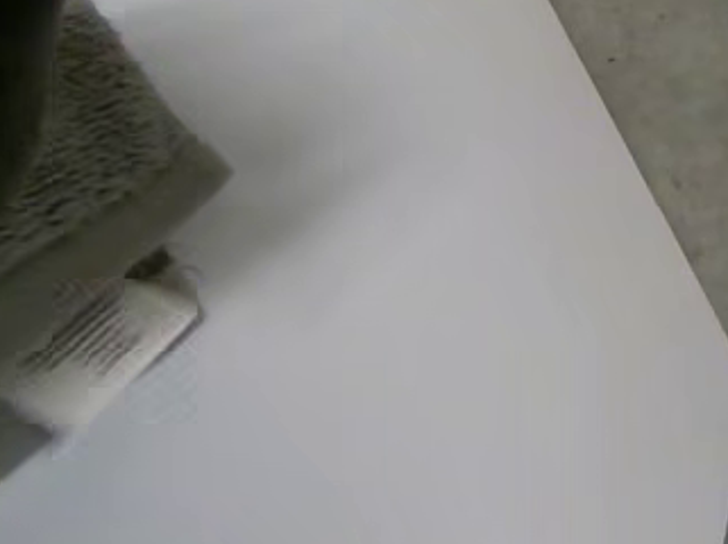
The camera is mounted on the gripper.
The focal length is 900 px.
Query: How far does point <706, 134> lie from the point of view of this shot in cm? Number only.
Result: 56.3
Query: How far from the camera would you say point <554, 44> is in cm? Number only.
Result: 55.8
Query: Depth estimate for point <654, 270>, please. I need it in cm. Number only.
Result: 56.7
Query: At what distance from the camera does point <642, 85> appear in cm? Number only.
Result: 56.8
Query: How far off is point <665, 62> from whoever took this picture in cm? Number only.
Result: 55.4
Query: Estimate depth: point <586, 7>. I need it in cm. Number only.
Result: 56.3
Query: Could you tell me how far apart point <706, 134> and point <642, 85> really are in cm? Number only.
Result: 5.3
